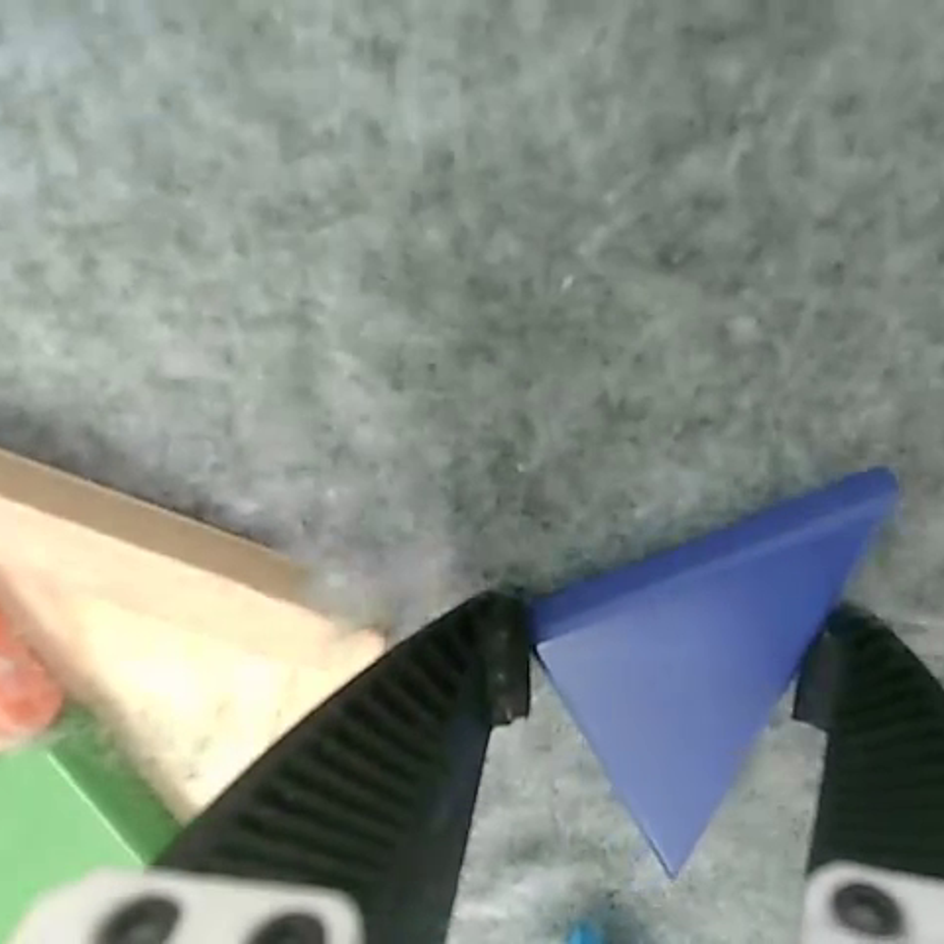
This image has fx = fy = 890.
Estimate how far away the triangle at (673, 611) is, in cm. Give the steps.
True span ≈ 2.9 cm
Edges: (606, 572), (791, 680)
Apparent span = √((791 - 606)² + (680 - 572)²) = 214 px
Distance from the camera = focal length · true span / apparent span = 890 · 2.9 / 214 = 12.1 cm
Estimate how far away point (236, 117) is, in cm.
10.1
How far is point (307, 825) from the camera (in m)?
0.084
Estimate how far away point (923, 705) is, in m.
0.102
